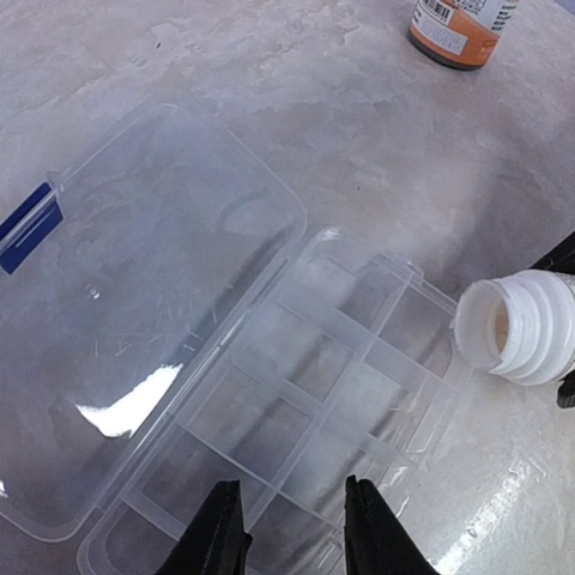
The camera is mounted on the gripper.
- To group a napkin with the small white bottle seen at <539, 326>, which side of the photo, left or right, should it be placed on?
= right
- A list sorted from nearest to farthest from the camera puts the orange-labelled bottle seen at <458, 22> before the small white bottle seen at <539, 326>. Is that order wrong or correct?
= wrong
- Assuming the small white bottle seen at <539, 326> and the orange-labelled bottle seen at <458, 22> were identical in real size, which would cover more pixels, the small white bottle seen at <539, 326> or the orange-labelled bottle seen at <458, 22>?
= the small white bottle
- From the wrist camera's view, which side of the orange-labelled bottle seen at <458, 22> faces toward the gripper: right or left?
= left
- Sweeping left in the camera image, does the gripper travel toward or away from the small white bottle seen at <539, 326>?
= away from
